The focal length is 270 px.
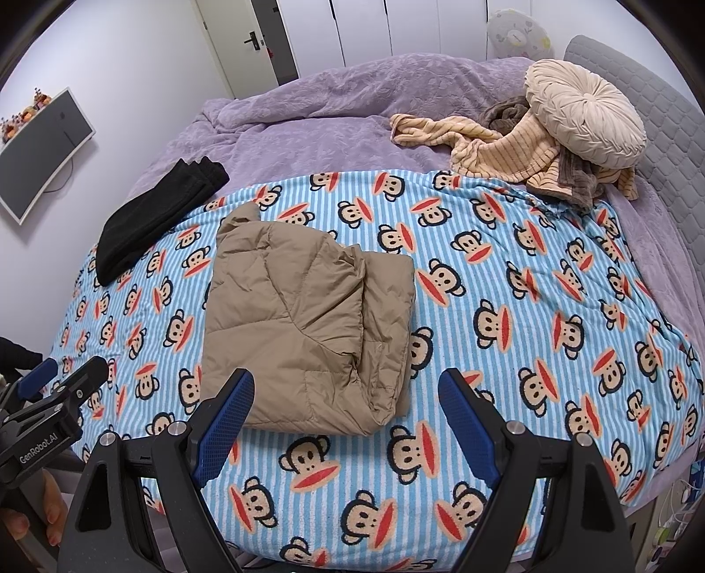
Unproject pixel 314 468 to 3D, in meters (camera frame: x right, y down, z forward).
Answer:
(-0.041, 0.225, 0.309)

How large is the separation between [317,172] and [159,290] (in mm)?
474

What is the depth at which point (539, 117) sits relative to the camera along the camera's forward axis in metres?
0.408

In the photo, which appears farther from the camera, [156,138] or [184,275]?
[156,138]

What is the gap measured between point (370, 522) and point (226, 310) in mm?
343

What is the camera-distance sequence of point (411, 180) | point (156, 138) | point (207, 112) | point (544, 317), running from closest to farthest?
point (544, 317) < point (411, 180) < point (207, 112) < point (156, 138)

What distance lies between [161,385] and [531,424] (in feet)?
2.071

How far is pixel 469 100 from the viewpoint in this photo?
588 mm

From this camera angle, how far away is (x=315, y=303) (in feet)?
1.067

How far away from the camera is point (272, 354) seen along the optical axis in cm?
29.8

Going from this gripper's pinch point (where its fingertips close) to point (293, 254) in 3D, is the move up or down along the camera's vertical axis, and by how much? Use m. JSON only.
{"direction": "up", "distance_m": 0.096}

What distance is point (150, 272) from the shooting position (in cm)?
53.7

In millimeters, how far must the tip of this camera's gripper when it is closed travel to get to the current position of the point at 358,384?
176

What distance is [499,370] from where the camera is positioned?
349 mm

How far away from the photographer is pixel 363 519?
26.1 centimetres

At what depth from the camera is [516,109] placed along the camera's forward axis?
49.4 cm

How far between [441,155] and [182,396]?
80.2 centimetres

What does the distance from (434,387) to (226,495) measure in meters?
0.348

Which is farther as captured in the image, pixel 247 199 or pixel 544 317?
pixel 247 199

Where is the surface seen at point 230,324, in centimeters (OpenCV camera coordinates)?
(-15.1, 3.1, 33.2)

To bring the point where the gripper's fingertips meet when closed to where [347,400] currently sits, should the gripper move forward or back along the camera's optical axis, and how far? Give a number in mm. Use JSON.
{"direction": "forward", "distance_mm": 149}

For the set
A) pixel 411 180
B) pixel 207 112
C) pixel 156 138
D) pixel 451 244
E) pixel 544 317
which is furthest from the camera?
pixel 156 138

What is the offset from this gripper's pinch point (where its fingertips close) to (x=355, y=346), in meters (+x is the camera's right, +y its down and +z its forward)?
(0.011, 0.015, 0.172)

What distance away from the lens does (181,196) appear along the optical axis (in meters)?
0.614

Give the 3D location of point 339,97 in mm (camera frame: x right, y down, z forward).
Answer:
(-21, -735, 770)

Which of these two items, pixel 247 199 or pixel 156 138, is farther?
pixel 156 138

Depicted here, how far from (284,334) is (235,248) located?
0.565 ft
